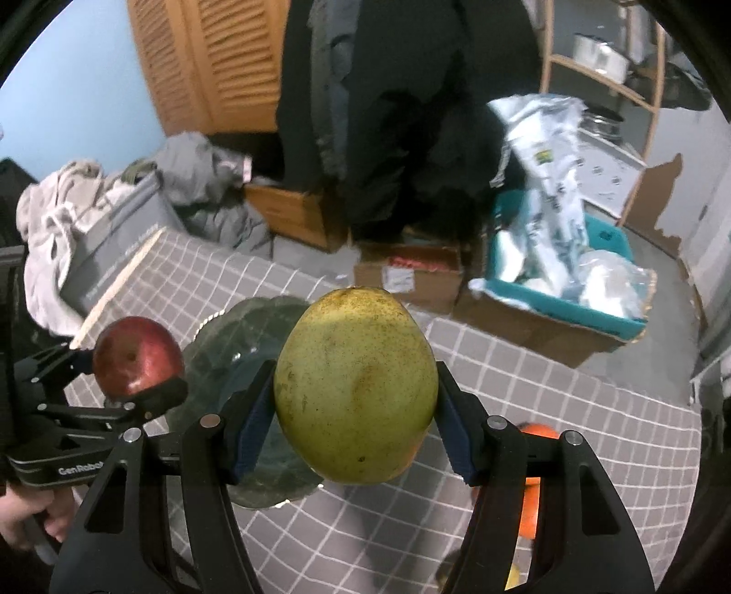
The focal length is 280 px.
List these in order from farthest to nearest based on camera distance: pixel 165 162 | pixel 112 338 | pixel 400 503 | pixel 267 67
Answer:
pixel 165 162 → pixel 267 67 → pixel 400 503 → pixel 112 338

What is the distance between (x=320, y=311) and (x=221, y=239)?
0.839 meters

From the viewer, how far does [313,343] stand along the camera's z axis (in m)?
0.092

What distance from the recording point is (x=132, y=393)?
0.409ft

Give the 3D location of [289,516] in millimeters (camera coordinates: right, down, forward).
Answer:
(-65, 223, 216)

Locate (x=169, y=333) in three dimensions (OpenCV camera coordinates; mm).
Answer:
(-126, 26, 163)

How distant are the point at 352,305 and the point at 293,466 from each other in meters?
0.235

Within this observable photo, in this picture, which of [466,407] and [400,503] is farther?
[400,503]

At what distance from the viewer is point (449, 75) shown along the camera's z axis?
33.2cm

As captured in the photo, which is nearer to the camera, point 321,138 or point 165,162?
point 321,138

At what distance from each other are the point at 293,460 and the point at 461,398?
0.239 metres

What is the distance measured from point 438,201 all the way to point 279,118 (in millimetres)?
387

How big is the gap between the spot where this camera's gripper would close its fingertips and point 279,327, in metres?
0.238

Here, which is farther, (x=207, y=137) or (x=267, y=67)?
(x=207, y=137)

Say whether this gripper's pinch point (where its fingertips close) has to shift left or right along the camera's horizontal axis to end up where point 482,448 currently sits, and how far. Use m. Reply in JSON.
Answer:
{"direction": "right", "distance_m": 0.035}

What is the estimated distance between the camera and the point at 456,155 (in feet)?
1.528

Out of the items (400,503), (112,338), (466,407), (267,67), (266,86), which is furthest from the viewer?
(266,86)

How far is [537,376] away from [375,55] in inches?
19.36

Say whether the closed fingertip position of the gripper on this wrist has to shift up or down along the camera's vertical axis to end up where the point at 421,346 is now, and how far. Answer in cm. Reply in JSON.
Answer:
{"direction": "up", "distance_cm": 1.8}

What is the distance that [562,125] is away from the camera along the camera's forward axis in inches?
12.73

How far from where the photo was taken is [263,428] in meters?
0.086

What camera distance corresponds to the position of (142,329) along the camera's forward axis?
14.6 cm

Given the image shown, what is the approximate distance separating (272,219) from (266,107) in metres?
0.412

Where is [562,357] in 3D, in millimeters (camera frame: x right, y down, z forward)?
(433, 127, 457)

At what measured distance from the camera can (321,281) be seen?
1.253 feet

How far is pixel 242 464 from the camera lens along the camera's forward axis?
63 mm

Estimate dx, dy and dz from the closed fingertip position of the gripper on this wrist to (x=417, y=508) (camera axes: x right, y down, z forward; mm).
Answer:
(62, 173, 85)
